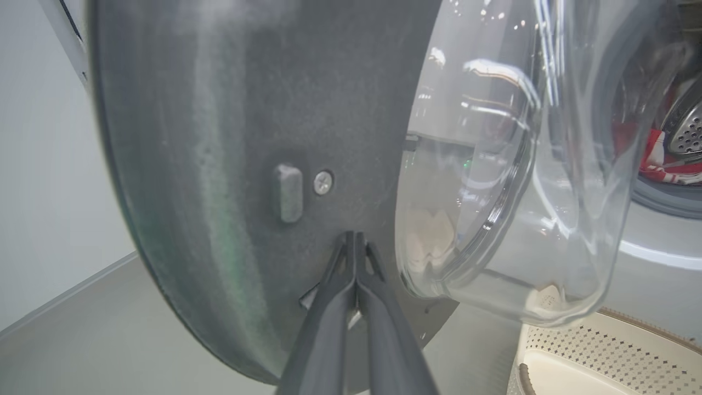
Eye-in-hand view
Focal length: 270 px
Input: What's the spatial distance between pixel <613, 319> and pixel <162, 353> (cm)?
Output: 79.4
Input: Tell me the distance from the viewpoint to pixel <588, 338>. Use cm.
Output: 40.9
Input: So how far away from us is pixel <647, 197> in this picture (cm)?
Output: 34.6
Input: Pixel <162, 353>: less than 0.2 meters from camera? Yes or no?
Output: No.
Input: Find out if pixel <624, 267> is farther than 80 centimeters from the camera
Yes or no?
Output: No.
